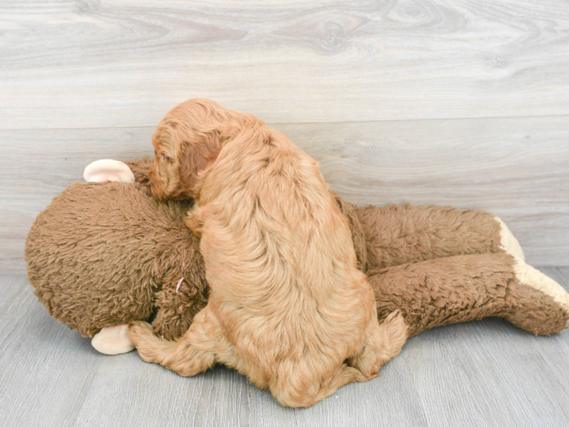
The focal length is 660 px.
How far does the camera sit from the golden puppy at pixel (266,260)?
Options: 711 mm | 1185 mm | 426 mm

711 mm

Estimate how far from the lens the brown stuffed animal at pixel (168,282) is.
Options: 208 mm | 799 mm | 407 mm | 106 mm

799 mm

